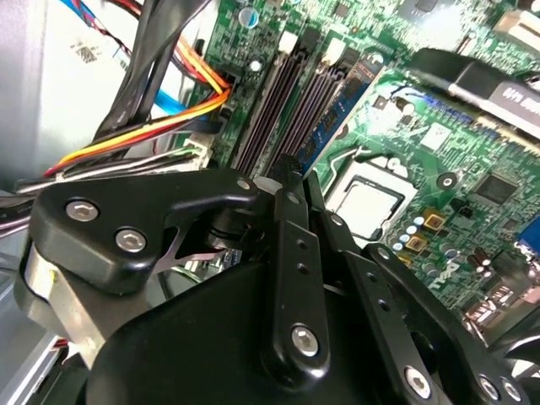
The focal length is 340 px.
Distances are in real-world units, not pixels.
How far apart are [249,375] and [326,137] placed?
4.61 inches

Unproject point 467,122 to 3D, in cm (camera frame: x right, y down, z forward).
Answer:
(10.9, -4.2, 18.1)

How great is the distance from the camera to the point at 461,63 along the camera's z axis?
0.108m

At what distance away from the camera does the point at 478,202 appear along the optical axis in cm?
20.6

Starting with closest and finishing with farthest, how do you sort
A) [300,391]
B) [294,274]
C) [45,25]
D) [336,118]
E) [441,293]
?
[300,391], [294,274], [336,118], [45,25], [441,293]

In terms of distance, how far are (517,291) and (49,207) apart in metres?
0.248

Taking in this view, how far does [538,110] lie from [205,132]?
12.6 centimetres

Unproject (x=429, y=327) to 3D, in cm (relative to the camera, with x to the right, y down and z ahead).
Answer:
(4.8, 3.8, 9.9)

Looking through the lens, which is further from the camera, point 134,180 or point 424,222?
point 424,222

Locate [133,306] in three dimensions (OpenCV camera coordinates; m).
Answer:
(-0.029, 0.023, 0.072)

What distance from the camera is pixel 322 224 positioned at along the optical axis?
4.94 inches

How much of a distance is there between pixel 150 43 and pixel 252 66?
64 mm

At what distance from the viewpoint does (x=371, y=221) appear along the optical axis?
0.208 metres

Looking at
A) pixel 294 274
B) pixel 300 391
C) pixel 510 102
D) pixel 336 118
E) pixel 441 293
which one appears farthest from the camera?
pixel 441 293

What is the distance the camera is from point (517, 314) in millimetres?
219

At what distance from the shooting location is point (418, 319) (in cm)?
10.2

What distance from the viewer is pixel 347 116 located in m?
0.144

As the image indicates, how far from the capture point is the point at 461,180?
199 millimetres

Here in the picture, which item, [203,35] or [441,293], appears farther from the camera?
[441,293]

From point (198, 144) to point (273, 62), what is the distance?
0.054 meters

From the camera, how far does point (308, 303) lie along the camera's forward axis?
75 millimetres

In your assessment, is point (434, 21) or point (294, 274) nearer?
point (294, 274)

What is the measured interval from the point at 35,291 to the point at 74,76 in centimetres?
15.9
